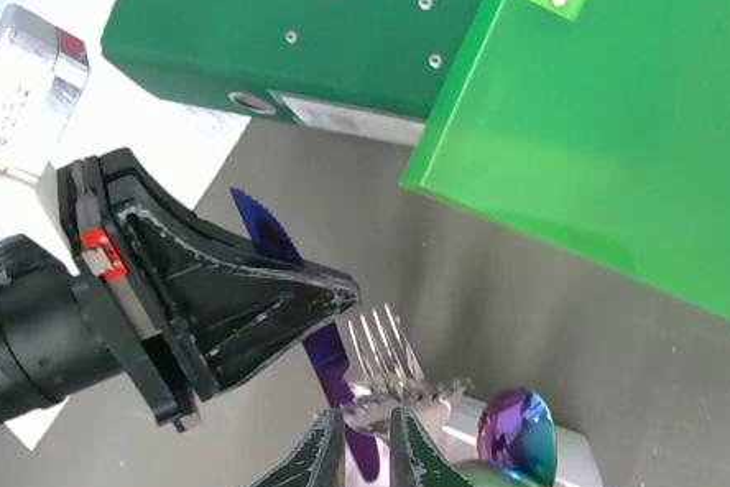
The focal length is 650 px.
[request] Along the approach axis, how far is the green folder at (676, 106) ahead of the jaws? Measure in centimetres. A rough figure will do. Use a full sentence.
[reply] Along the gripper's pointing direction, the green folder at (676, 106) lies ahead of the fingertips by 20 cm.
[request] Along the approach axis, how far is the dark blue-violet metallic knife ahead of the jaws? Measure in centimetres. A rough figure will do. Use a full sentence.
[reply] Along the gripper's pointing direction, the dark blue-violet metallic knife lies ahead of the fingertips by 12 cm.
[request] How far to the side of the end effector does the green folder at (676, 106) lie? Measure in centimetres. A rough figure will do. Use a full sentence.
[reply] The horizontal offset in the image from the tool tip to the green folder at (676, 106) is 14 cm right.
[request] left or right of the jaws: the dark blue-violet metallic knife
Use a full sentence.
[reply] To bring the tool in line with the dark blue-violet metallic knife, nudge it left.
